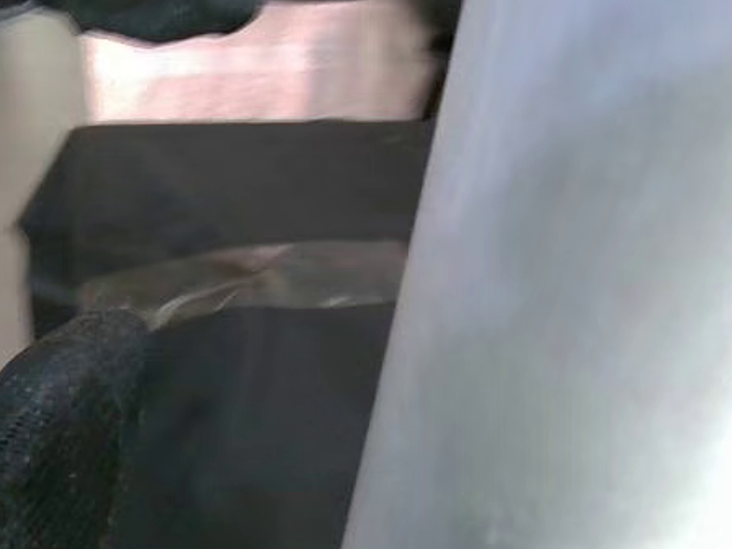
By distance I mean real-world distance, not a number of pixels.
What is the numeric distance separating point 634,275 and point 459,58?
0.02 meters

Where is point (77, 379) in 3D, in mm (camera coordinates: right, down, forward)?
(-33, 12, 74)

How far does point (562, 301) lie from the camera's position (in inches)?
2.04

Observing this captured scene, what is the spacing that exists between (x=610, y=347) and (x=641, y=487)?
14 millimetres

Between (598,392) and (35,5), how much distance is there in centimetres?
13.2

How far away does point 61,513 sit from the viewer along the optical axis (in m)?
0.07

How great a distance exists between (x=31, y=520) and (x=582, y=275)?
5.4cm

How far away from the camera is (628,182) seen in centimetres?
4.7

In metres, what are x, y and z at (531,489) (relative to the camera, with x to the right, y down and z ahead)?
(0.014, 0.019, 0.059)

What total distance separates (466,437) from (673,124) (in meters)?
0.03

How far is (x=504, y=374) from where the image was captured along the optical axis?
0.06 metres

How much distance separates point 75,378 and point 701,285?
6.3 centimetres

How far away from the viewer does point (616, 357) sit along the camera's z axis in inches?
2.06

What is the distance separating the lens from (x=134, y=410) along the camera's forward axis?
0.08 m

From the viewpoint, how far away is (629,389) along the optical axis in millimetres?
53

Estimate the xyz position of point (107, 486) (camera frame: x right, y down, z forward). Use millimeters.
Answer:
(-29, 24, 74)

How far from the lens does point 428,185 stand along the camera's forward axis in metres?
0.07

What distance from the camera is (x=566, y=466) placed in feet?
0.19
